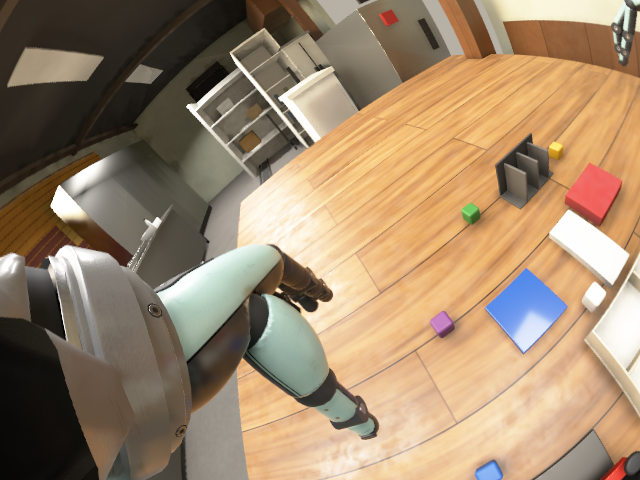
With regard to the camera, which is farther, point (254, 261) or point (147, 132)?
point (147, 132)

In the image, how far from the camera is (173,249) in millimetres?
2879

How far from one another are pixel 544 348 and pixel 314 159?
111.9cm

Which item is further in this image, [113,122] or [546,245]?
[113,122]

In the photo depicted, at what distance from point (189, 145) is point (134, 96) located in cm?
201.7

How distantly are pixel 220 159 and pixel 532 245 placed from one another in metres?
6.327

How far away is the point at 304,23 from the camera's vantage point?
239.6cm

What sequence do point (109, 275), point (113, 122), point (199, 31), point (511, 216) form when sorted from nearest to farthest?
1. point (109, 275)
2. point (511, 216)
3. point (199, 31)
4. point (113, 122)

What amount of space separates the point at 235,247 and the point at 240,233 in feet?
6.693

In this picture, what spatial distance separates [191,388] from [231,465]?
1780 mm

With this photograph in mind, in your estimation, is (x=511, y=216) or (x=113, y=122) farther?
(x=113, y=122)

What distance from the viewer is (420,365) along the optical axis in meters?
0.328

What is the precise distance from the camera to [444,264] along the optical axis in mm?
417

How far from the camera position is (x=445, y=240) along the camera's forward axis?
0.447 m

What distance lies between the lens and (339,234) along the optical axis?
25.99 inches

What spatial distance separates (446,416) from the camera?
0.826 feet

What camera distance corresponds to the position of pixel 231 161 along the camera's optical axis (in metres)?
5.713

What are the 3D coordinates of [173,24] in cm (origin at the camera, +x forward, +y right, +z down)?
(200.9, -196.2, -288.7)

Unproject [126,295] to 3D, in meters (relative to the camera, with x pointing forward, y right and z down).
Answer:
(0.039, -0.040, 0.011)

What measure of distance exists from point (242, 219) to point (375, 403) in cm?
105.4

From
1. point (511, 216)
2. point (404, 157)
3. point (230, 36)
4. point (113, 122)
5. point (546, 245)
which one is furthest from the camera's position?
point (230, 36)

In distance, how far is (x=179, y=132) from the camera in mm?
4950

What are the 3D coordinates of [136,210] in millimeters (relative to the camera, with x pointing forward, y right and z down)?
(2935, -2688, -432)
